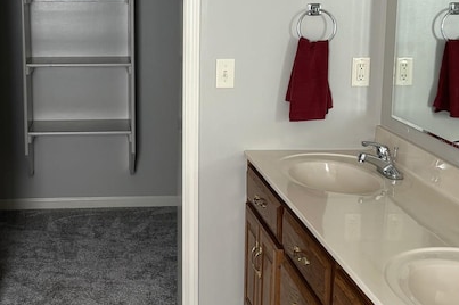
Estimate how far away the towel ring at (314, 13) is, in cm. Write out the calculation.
Opposite edges: (294, 24), (337, 24)
Real size ≈ 18.0 cm
Size in pixels = 337 − 294 = 43 px
Focal length ≈ 710 px
Depth = focal length × real size ÷ size in pixels = 710 × 18.0 ÷ 43 = 297.2 cm
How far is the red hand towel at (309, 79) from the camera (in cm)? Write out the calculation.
Opposite edges: (303, 36), (308, 121)
Real size ≈ 35.3 cm
Size in pixels = √((308 − 303)² + (121 − 36)²) = 85 px
Depth = focal length × real size ÷ size in pixels = 710 × 35.3 ÷ 85 = 294.9 cm
